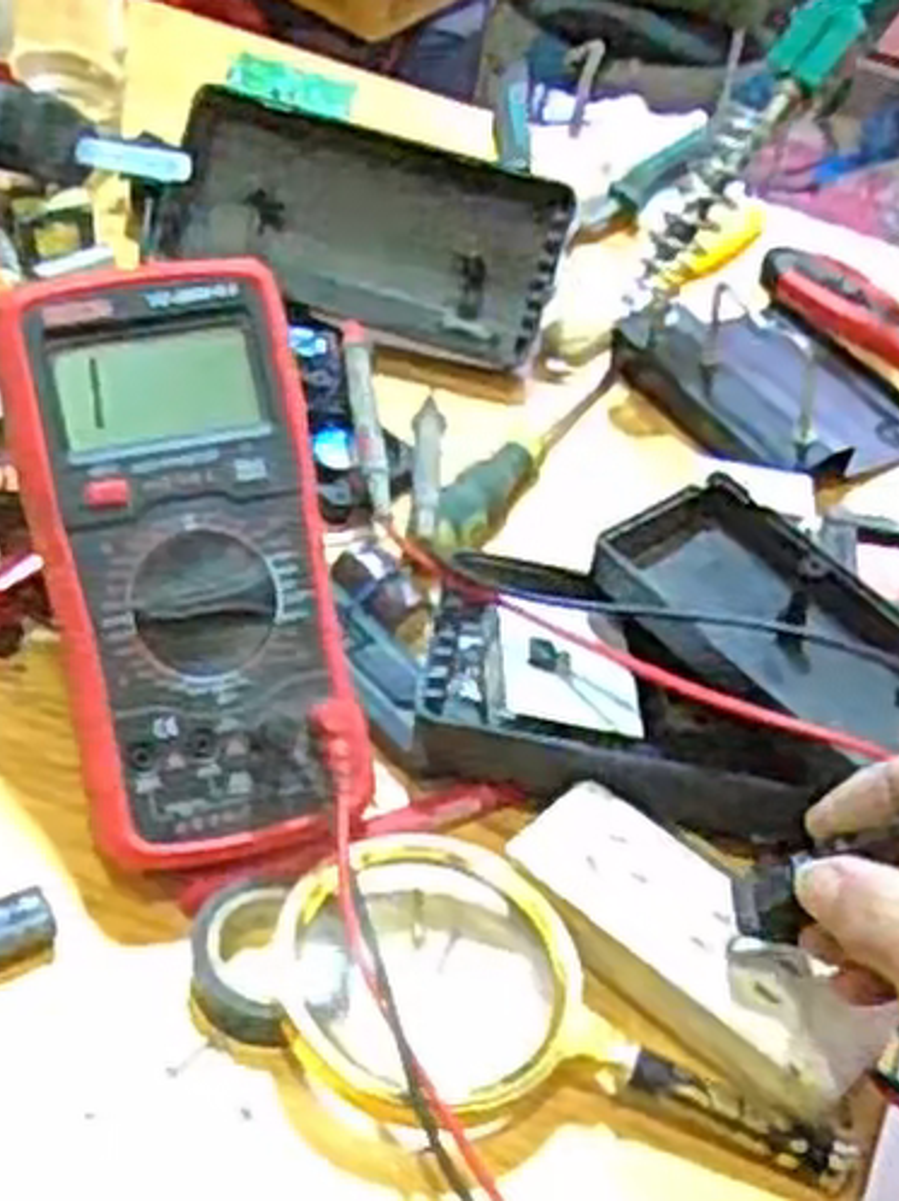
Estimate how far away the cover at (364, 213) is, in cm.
72.0
